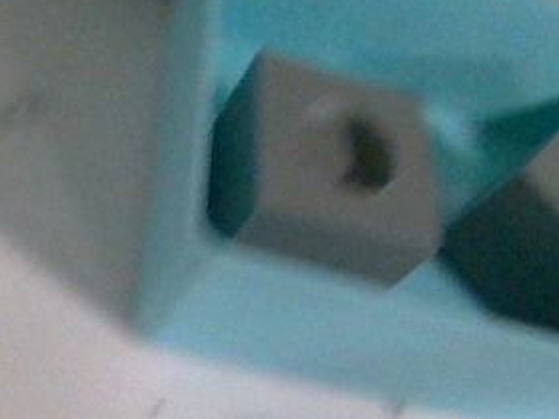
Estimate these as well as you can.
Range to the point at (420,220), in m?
0.368m
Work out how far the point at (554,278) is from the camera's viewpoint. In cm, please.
44.3cm
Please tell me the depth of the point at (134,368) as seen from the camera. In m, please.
0.360m
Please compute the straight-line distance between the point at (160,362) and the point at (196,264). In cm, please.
9.8cm
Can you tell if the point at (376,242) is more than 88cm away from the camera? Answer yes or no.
No
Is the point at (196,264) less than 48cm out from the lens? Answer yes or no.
Yes
